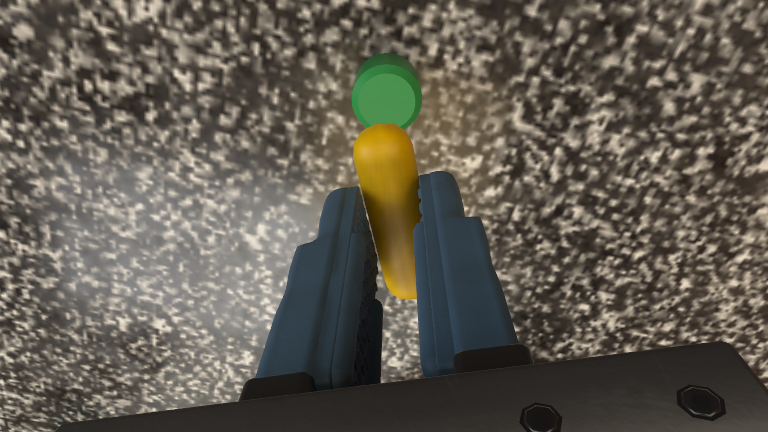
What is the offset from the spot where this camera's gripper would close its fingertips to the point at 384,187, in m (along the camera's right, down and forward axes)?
(-0.004, -0.009, -0.013)

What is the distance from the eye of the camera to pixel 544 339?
1.330ft

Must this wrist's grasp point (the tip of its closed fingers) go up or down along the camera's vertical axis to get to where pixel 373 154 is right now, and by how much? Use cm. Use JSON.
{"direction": "up", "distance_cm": 1.8}

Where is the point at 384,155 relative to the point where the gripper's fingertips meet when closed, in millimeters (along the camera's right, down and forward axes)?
(-4, -18, -17)

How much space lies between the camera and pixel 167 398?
447mm

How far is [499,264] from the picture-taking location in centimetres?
36.8

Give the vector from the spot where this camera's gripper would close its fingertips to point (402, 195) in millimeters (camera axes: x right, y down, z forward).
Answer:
(1, -7, -11)

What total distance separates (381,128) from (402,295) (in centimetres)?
5.7

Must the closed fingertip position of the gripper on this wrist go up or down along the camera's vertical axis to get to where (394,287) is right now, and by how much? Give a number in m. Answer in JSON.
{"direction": "down", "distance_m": 0.023}

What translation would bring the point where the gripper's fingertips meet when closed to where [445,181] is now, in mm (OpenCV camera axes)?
(13, -11, -17)

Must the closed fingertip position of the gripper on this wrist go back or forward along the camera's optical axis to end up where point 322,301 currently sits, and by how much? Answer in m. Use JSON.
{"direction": "back", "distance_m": 0.053}

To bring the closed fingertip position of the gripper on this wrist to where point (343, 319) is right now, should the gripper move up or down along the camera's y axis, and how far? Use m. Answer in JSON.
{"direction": "down", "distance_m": 0.020}

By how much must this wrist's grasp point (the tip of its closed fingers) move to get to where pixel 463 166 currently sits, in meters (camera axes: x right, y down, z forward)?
(0.049, -0.034, 0.175)

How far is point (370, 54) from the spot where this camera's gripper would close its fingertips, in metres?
0.171

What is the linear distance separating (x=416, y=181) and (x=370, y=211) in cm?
1.7

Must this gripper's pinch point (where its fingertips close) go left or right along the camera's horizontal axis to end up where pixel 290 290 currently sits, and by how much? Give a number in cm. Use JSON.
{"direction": "left", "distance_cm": 2.5}

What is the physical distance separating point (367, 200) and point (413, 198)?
0.014 metres

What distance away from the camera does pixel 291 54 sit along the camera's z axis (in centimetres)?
29.4

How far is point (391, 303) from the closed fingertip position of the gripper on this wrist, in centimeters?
24.4

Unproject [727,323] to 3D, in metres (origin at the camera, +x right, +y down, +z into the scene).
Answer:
(0.277, 0.087, 0.394)
